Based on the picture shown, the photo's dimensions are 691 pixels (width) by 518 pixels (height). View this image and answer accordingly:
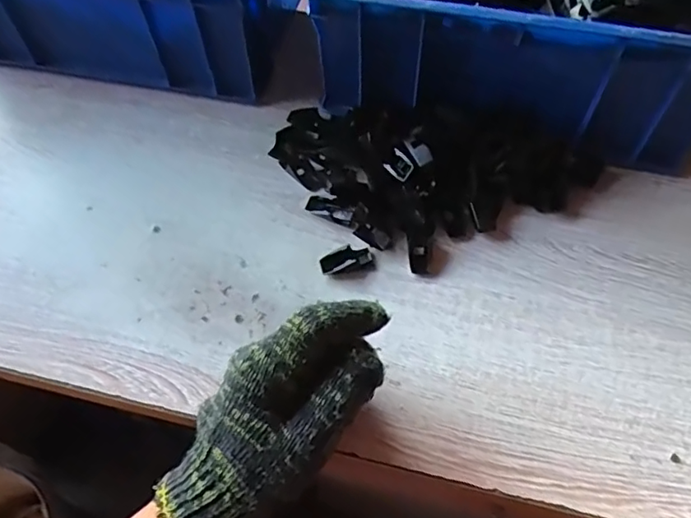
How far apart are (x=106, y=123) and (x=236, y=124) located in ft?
0.401

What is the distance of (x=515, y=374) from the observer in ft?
1.252

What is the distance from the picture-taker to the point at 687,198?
46.4cm

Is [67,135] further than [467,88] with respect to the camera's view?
Yes

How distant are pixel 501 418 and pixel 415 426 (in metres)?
0.058

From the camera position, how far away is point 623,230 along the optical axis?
1.478ft

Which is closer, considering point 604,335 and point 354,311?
point 354,311

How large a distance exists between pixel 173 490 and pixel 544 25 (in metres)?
0.391

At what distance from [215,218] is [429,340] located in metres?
0.205

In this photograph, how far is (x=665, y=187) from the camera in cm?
47.0

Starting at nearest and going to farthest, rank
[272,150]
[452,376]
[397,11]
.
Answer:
1. [452,376]
2. [397,11]
3. [272,150]

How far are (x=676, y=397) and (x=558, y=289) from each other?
4.13 inches

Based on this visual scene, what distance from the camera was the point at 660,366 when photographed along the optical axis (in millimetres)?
383

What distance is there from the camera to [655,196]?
0.466m

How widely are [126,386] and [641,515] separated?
1.116 feet

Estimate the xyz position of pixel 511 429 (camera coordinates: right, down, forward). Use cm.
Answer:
(10.9, 11.3, 36.2)

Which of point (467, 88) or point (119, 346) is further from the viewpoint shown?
point (467, 88)

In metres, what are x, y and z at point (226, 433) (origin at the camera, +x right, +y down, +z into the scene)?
(-0.063, 0.093, 0.293)

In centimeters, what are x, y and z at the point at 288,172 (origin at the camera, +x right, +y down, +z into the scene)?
(-5.1, -7.7, 48.5)

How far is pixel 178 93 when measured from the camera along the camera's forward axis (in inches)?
21.12

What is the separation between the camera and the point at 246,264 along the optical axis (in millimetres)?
439

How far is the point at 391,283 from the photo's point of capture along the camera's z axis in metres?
0.423

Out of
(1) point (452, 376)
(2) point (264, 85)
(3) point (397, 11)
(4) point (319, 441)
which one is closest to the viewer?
(4) point (319, 441)
